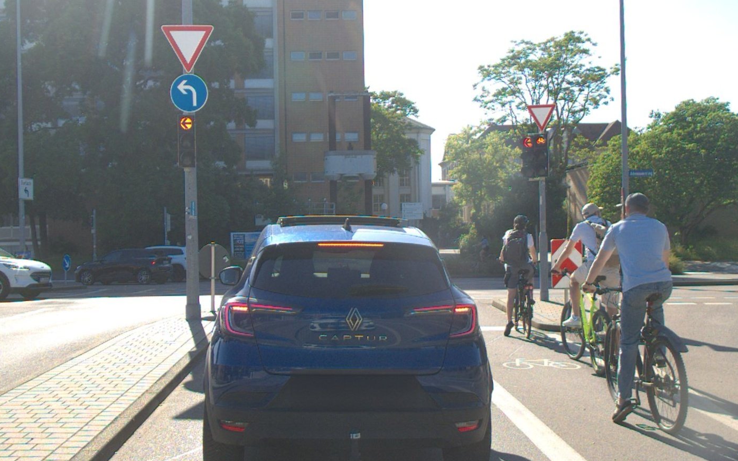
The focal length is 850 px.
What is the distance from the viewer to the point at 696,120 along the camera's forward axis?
45.2 metres

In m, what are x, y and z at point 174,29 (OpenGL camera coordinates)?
(-3.14, 3.09, -13.65)

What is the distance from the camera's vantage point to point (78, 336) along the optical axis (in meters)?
12.6

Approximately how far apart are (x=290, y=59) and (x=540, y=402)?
74.1 m

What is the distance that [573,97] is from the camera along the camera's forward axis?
217 ft

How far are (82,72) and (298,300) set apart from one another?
1865 inches

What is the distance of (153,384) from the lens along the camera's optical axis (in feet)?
25.7

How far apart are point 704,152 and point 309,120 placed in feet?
143

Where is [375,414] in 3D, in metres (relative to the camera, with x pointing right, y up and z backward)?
(0.03, -0.98, -4.78)

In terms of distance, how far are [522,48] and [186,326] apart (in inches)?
2307

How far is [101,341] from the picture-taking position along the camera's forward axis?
1193 cm

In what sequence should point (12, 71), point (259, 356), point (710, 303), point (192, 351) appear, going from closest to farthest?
point (259, 356), point (192, 351), point (710, 303), point (12, 71)

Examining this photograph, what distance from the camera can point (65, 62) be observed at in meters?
48.2

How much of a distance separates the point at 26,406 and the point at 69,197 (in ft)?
151

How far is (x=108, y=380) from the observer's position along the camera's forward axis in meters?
7.99

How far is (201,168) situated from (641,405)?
47.5 metres

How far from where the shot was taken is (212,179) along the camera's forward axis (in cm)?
5282

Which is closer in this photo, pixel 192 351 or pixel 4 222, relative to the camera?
pixel 192 351

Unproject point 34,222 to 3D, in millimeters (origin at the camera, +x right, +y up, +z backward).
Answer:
(-22049, 490, -55595)

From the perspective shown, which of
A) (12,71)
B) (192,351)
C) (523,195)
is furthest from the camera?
(12,71)

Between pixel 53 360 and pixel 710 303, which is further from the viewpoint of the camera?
pixel 710 303

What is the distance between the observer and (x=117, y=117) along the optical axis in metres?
49.8

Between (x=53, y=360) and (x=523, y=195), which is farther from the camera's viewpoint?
(x=523, y=195)
